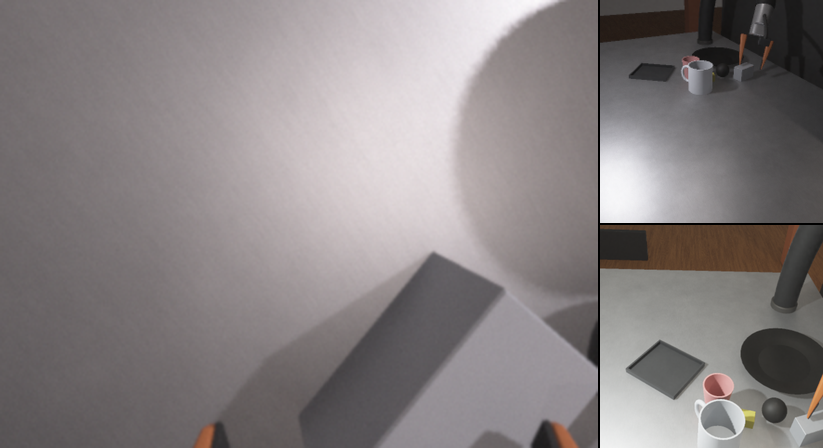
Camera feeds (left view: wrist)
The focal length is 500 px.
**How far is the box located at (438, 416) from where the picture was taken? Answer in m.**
roughly 0.125 m

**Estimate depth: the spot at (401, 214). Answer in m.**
roughly 0.171 m

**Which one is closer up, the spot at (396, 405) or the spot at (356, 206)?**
the spot at (396, 405)

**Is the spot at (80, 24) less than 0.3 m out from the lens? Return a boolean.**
true

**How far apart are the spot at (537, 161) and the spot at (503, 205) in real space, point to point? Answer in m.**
roughly 0.020 m

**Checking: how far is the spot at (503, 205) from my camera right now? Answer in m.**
roughly 0.174 m

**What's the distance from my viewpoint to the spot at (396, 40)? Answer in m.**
roughly 0.163 m

